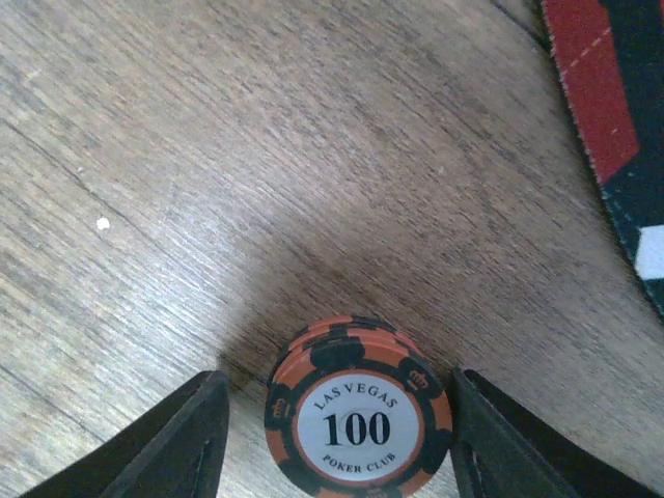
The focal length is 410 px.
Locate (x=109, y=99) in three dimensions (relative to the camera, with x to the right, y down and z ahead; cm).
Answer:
(-4.8, -3.3, 8.8)

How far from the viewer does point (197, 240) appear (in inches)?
3.66

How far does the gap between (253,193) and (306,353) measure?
37 mm

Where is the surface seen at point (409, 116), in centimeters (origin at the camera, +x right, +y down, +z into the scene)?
(1.7, -2.8, 8.5)

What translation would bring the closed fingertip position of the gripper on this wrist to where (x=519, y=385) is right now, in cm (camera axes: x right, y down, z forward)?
(4.4, -0.2, 0.1)

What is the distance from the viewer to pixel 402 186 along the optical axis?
88 millimetres

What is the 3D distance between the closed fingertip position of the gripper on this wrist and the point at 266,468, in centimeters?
3.0

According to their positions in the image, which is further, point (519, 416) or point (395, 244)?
point (395, 244)

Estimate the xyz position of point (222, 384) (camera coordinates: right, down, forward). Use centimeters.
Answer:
(-2.5, 3.1, 9.4)

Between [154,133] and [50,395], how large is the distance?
0.239ft

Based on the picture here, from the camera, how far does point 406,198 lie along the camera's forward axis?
8.9cm

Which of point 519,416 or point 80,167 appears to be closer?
point 519,416

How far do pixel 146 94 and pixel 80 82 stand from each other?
1.5cm

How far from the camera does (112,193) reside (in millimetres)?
92

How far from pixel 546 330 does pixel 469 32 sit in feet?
0.221

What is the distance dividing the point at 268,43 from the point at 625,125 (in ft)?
0.246

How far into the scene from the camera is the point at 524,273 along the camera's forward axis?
0.091m

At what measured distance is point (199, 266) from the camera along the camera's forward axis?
0.094m

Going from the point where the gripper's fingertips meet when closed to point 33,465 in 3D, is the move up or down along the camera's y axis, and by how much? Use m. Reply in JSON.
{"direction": "down", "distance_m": 0.023}

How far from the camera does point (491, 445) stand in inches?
2.83

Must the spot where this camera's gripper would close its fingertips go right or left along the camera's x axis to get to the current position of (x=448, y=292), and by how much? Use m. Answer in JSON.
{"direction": "right", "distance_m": 0.026}

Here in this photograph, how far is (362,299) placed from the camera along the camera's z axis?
0.094 meters

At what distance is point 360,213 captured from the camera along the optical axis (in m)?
0.090

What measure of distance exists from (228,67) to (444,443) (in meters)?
0.092
